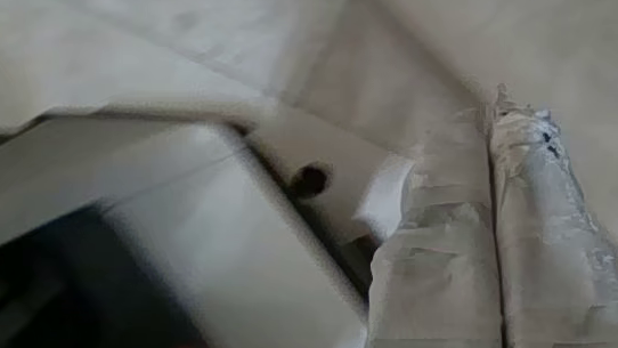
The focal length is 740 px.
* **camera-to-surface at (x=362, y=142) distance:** 745 millimeters.
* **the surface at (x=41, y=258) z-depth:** 561 millimeters.
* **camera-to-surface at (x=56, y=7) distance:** 883 millimeters.
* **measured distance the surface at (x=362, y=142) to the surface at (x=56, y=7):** 394 millimeters.
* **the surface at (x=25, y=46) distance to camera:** 891 millimeters.
